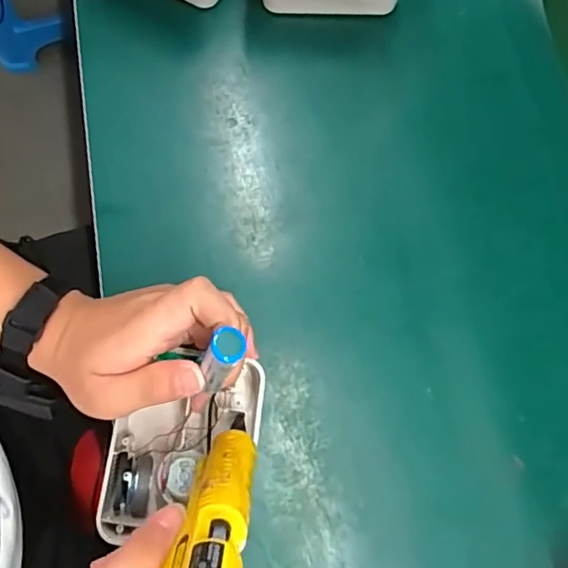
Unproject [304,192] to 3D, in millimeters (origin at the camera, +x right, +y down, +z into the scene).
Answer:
(16, -83, 483)

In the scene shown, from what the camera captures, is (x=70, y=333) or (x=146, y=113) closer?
(x=70, y=333)

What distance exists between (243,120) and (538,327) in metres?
0.301

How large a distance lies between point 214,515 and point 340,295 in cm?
20.6

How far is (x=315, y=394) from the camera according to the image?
1.513ft

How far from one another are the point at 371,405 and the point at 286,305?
0.328 feet

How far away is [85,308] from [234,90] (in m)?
0.240

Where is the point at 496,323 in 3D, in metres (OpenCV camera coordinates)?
(0.172, 0.026, 0.490)

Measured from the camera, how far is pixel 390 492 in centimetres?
45.3

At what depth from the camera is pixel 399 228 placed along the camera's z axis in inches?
19.39

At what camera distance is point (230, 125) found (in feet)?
1.586

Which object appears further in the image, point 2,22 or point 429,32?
point 2,22

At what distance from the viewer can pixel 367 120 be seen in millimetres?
498

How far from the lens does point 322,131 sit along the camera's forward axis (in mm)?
493

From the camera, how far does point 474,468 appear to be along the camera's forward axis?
18.16 inches

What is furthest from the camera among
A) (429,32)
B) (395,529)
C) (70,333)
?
(429,32)

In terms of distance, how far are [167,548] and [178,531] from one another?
0.011 metres

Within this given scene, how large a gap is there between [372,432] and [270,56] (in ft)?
1.097

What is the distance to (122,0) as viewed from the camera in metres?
0.483

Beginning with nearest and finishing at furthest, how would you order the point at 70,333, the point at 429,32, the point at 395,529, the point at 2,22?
the point at 70,333
the point at 395,529
the point at 429,32
the point at 2,22

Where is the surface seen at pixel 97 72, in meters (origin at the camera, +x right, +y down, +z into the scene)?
(-0.174, -0.198, 0.484)

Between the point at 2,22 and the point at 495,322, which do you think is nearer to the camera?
the point at 495,322

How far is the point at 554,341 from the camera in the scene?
487 millimetres
